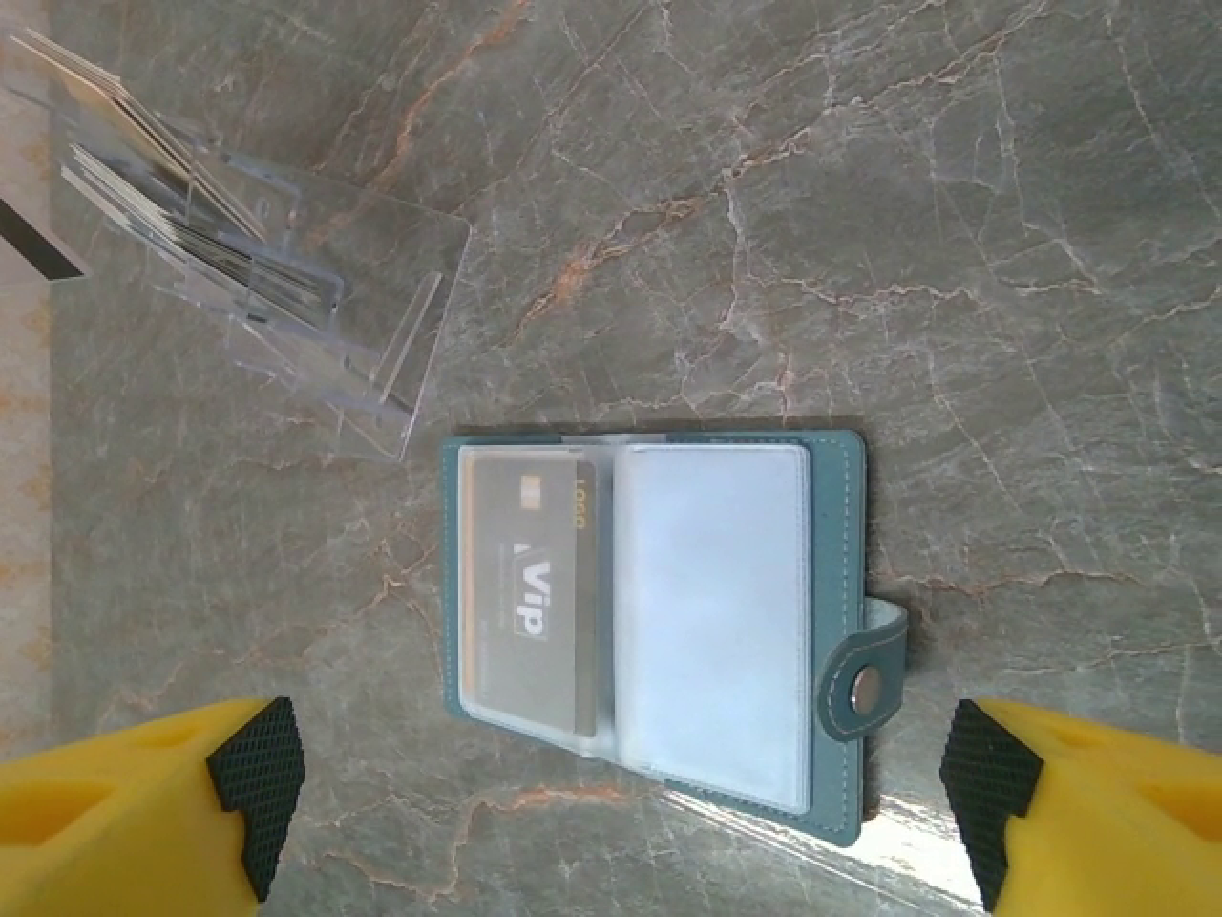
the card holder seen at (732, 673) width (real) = 0.104 m
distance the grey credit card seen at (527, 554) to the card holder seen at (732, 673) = 0.079 m
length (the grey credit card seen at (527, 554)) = 0.088 m
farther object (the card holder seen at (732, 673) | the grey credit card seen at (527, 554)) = the grey credit card
